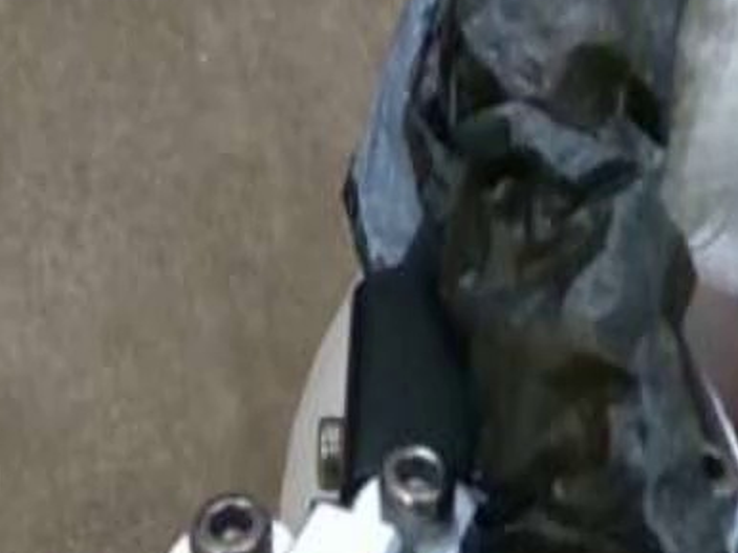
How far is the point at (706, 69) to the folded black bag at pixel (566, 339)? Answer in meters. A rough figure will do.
0.05 m.

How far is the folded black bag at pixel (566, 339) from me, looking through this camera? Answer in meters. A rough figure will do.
0.10 m.

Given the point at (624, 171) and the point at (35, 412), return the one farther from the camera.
The point at (35, 412).

